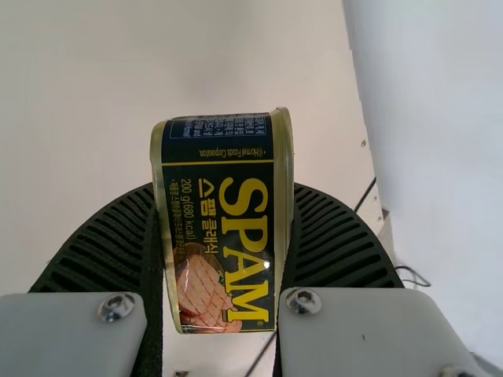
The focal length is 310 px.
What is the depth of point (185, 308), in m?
0.119
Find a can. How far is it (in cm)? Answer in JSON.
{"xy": [222, 168], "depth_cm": 10.5}
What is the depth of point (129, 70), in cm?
25.4
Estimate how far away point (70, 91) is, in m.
0.230
